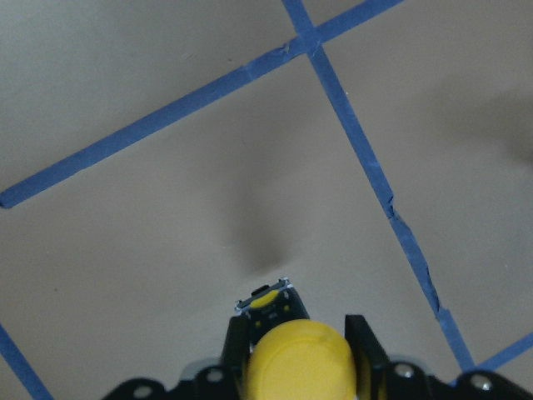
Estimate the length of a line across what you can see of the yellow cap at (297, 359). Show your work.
Physical size ≈ 3.5 cm
Edges: (250, 359), (352, 359)
Size in the image = 352 - 250 = 102 px
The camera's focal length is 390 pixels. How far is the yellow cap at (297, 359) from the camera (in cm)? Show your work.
Distance = focal length * physical size / size in the image = 390 * 3.5 / 102 = 13.4 cm
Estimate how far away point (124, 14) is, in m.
0.209
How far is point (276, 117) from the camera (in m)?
0.224
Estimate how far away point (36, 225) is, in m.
0.221
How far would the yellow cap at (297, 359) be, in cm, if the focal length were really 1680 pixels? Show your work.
Distance = focal length * physical size / size in the image = 1680 * 3.5 / 102 = 57.6 cm
